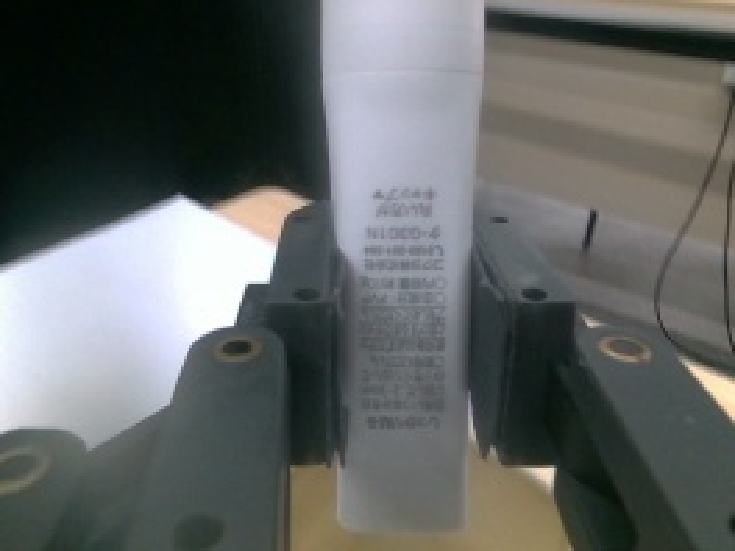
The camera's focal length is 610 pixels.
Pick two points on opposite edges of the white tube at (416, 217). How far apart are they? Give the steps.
Real size ≈ 2.0 cm
Opposite edges: (335, 217), (471, 217)
Apparent size = 471 - 335 = 136 px
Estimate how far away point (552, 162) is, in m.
1.47
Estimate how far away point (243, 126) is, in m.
0.77
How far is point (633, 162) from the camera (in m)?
1.33
